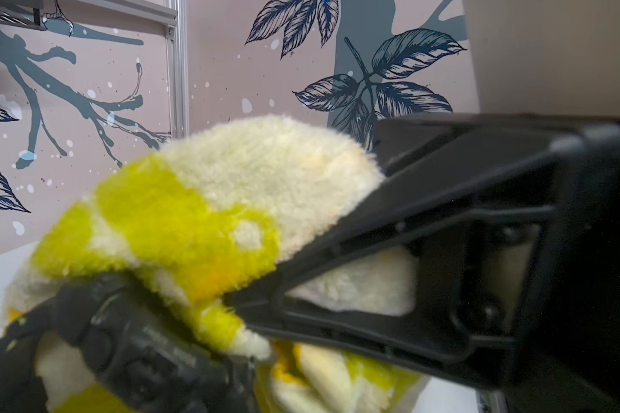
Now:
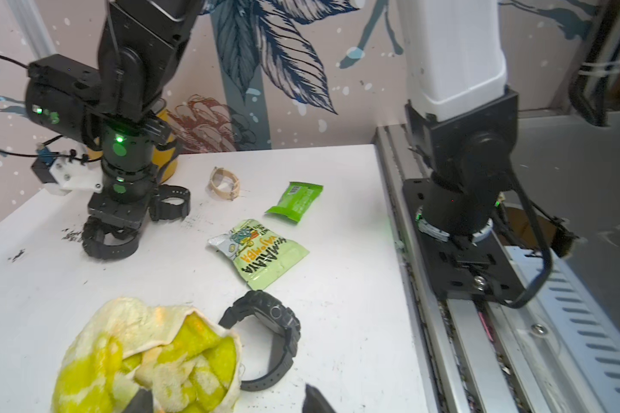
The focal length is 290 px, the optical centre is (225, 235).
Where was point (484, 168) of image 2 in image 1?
moved
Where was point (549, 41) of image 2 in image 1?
out of view
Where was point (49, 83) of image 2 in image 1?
hidden
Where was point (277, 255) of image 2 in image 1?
hidden
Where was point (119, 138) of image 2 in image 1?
hidden
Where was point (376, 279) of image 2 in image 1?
[449, 409]
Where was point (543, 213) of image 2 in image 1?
out of view
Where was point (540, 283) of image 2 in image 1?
out of view
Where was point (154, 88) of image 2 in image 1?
hidden
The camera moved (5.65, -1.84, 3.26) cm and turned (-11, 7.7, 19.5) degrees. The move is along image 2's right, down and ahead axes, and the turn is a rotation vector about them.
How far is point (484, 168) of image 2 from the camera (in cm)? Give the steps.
Same point in image 1: it moved, so can't triangulate
Depth by eye ≈ 25.6 cm
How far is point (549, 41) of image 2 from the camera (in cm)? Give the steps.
Same point in image 1: out of view, so can't triangulate
Depth by eye ≈ 45.3 cm
